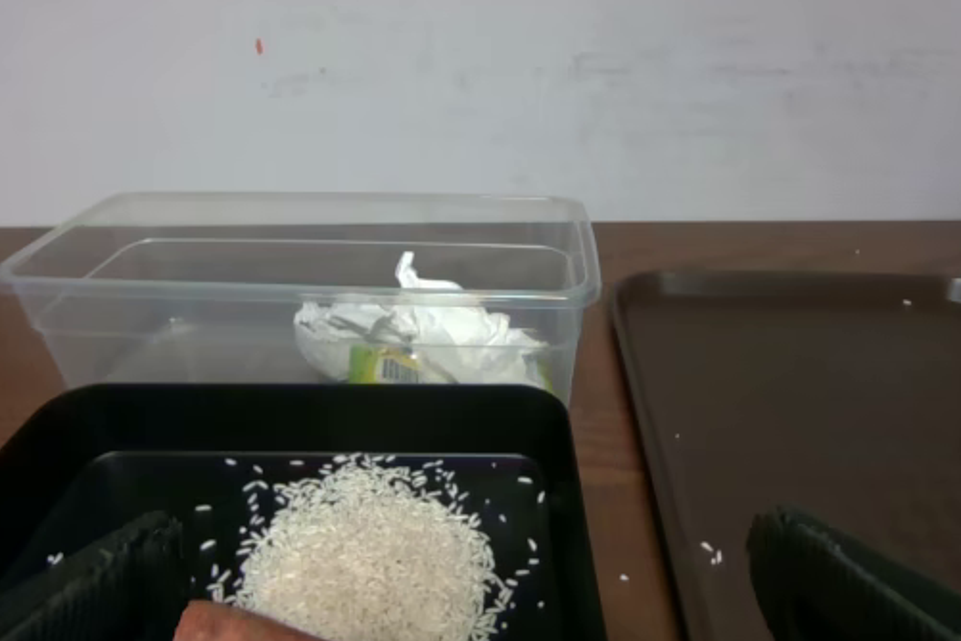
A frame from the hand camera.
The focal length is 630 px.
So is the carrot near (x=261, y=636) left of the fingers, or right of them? Left.
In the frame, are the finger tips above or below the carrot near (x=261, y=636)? Above.
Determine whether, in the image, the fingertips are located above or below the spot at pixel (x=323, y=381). Below.
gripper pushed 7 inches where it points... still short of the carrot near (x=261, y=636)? No.
